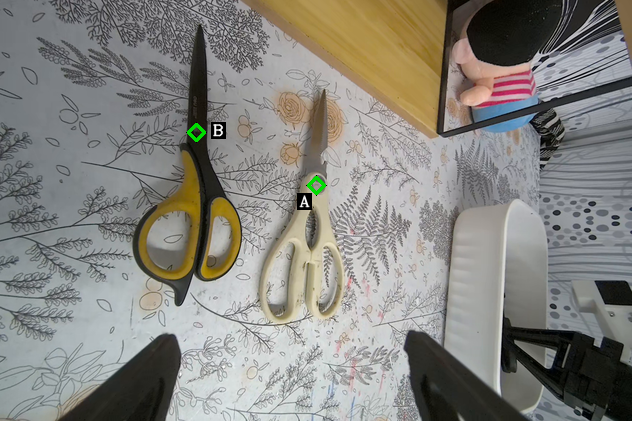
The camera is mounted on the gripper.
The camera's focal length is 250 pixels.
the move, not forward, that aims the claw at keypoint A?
right: 1.0 inches, up: 0.2 inches
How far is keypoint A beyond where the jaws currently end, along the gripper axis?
5.4 inches
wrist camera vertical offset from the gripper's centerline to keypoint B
up: 2.1 inches
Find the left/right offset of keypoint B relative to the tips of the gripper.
left: 2.4 inches
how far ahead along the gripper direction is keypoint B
4.2 inches
